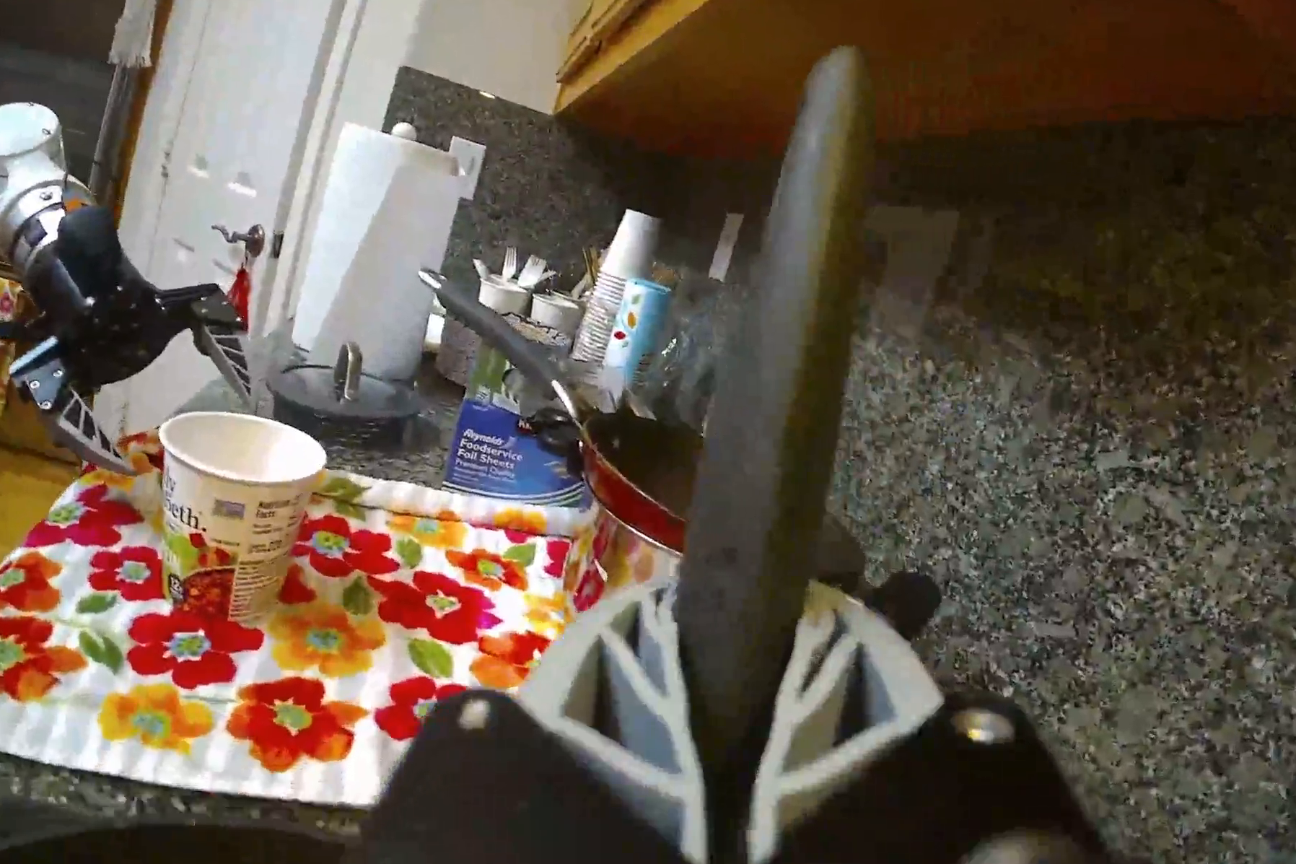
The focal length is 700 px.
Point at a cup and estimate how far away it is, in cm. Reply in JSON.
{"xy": [240, 478], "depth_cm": 32.7}
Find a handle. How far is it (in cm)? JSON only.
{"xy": [458, 299], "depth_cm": 52.5}
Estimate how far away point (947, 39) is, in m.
0.46
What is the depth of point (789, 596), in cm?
8.7
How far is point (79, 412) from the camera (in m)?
0.35
